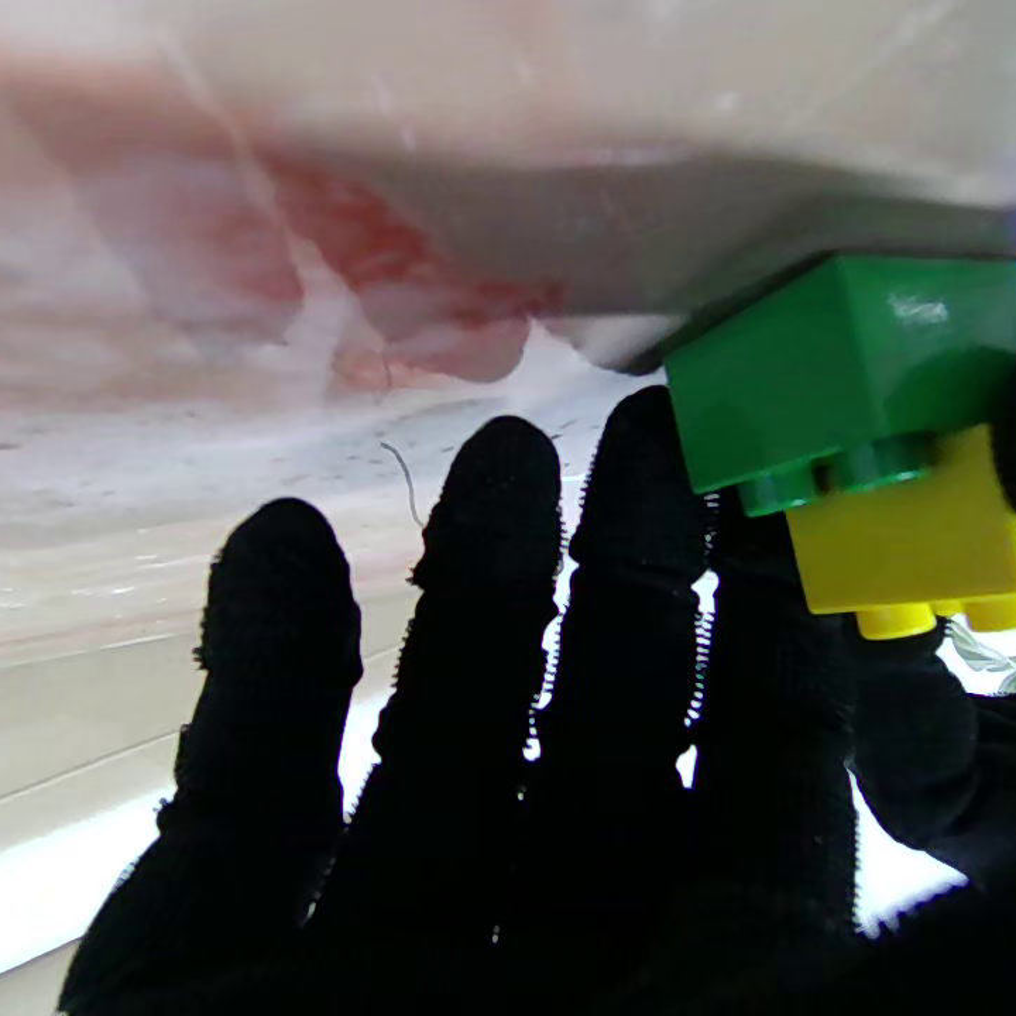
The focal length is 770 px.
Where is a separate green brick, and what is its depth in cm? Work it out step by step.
Pixel: (862, 357)
Edges: (826, 261), (883, 481)
Apparent size = √((883 - 826)² + (481 - 261)²) = 227 px
Actual size ≈ 2.2 cm
Distance = focal length · actual size / apparent size = 770 · 2.2 / 227 = 7.5 cm
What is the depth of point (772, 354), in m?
0.08
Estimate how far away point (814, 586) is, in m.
0.09
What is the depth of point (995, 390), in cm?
8.1
